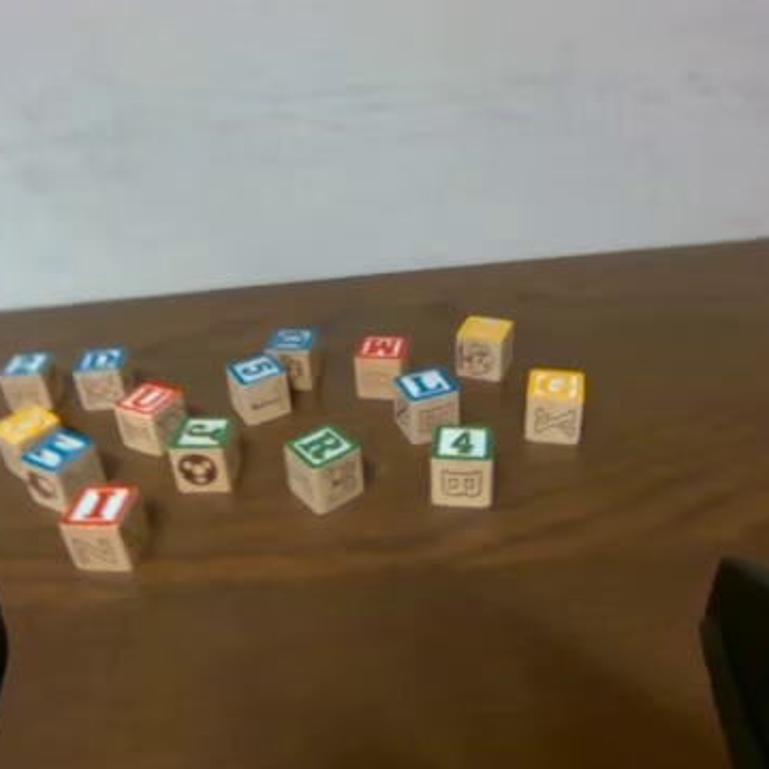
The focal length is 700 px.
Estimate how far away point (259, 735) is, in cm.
25.9
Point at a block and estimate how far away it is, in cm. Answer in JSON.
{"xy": [325, 462], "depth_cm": 34.8}
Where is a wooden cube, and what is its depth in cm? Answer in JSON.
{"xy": [105, 532], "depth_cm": 32.3}
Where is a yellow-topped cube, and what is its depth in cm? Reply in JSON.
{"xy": [485, 334], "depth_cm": 45.0}
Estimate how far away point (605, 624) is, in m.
0.29
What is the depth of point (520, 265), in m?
0.61
